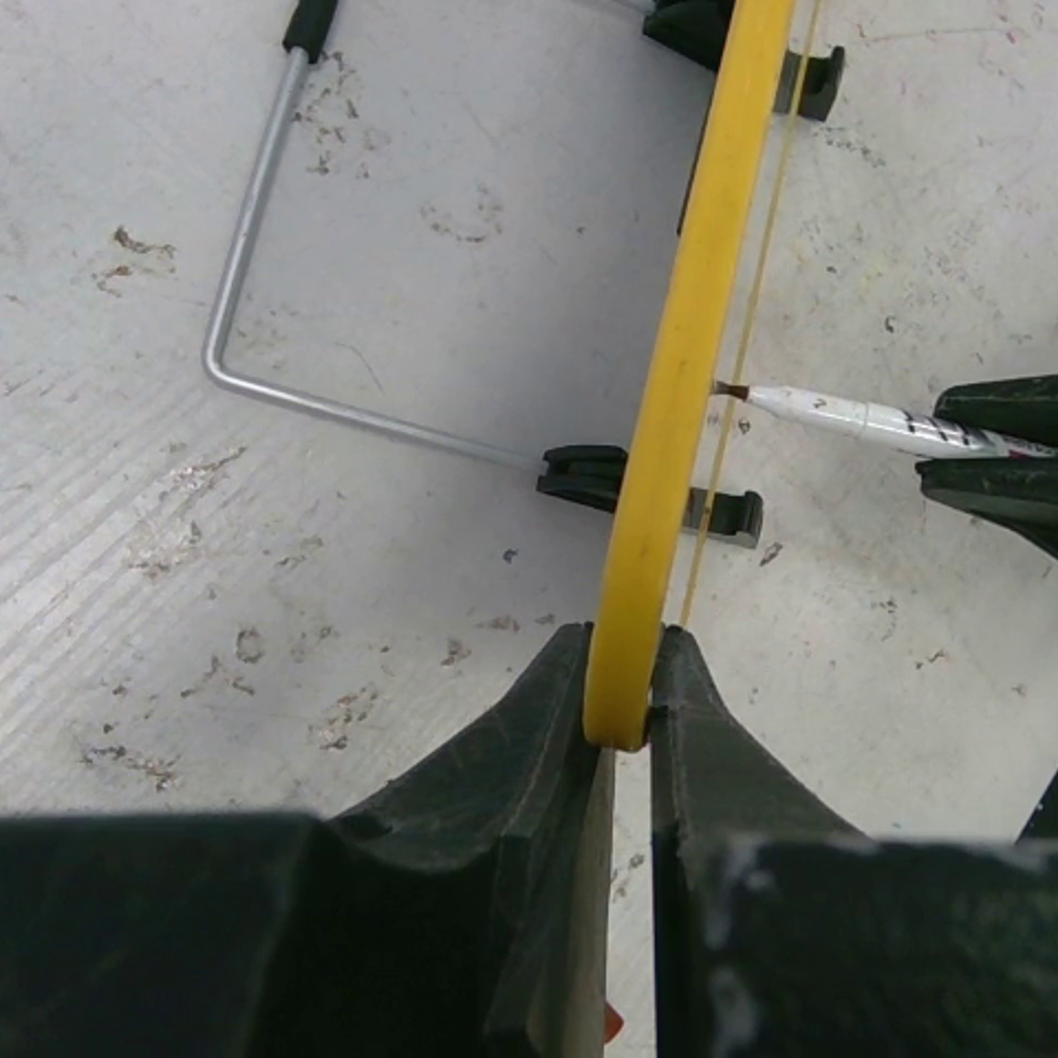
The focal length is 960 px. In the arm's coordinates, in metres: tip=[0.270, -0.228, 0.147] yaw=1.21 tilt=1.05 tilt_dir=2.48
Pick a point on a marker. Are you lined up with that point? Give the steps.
Marker: at (902, 430)
Going straight down, the gripper lands at: (428, 639)
Offset right in the image ≈ 0.089 m
Offset up in the image ≈ 0.051 m
Image right, in the arm's axes = (cos(yaw), sin(yaw)) = (cos(1.21), sin(1.21)) = (0.353, 0.936)
Image up, in the arm's axes = (-sin(yaw), cos(yaw)) = (-0.936, 0.353)
Move = offset right * image right + offset up * image up = 0.089 * (0.353, 0.936) + 0.051 * (-0.936, 0.353) = (-0.016, 0.101) m
Target = tip + move = (0.270, -0.228) + (-0.016, 0.101) = (0.254, -0.127) m
Distance to move = sqrt((-0.016)^2 + 0.101^2) = 0.102 m
Lined up (within 0.02 m)? 0.102 >= 0.02, so no
